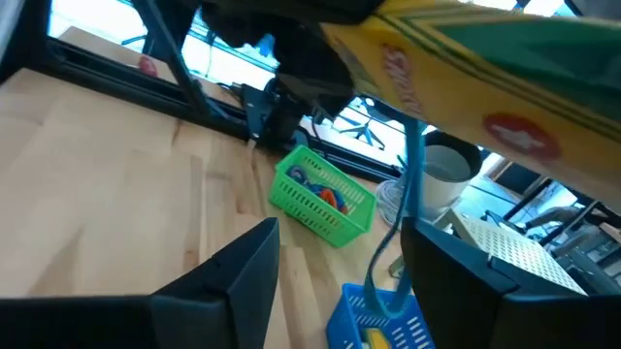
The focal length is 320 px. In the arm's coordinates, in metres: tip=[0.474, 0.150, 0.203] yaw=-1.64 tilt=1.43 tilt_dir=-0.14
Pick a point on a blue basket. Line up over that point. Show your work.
Blue basket: pixel (406, 333)
Where the gripper would land: below the picture
Offset right in the picture ≈ 0.197 m
Offset up in the picture ≈ 0.131 m
Picture right, in the arm's axes = (cos(yaw), sin(yaw)) = (cos(-1.64), sin(-1.64)) = (-0.069, -0.998)
Picture up, in the arm's axes = (-sin(yaw), cos(yaw)) = (0.998, -0.069)
Move = offset right × picture right + offset up × picture up = 0.197 × (-0.069, -0.998) + 0.131 × (0.998, -0.069) = (0.117, -0.206) m
Goal = tip + move = (0.474, 0.150) + (0.117, -0.206) = (0.591, -0.056) m
Length of the move = √(0.117² + (-0.206)²) = 0.237 m
Lined up before moving (within 0.02 m)? 0.237 ≥ 0.02, so no
